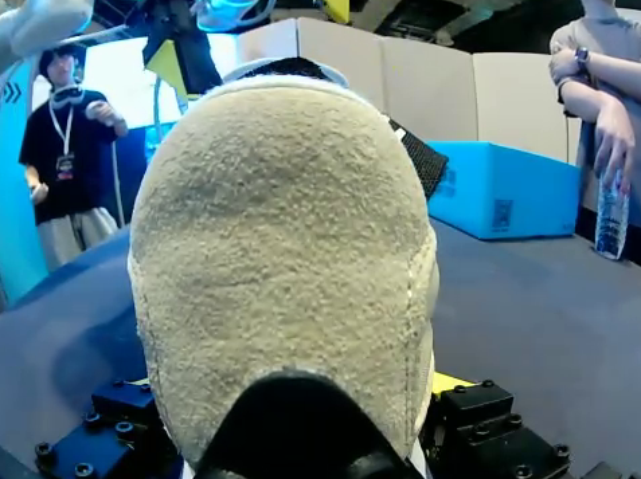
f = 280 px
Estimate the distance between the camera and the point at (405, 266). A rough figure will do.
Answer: 58 millimetres
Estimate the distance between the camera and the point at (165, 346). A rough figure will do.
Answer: 53 millimetres
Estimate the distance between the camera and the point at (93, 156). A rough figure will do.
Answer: 934 millimetres
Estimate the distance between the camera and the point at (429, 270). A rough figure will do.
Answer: 61 millimetres
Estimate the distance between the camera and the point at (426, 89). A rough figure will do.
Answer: 1892 millimetres
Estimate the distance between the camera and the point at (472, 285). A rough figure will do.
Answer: 234 millimetres
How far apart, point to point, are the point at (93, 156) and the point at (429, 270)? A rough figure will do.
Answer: 1418 millimetres
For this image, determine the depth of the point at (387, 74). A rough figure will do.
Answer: 1852 millimetres
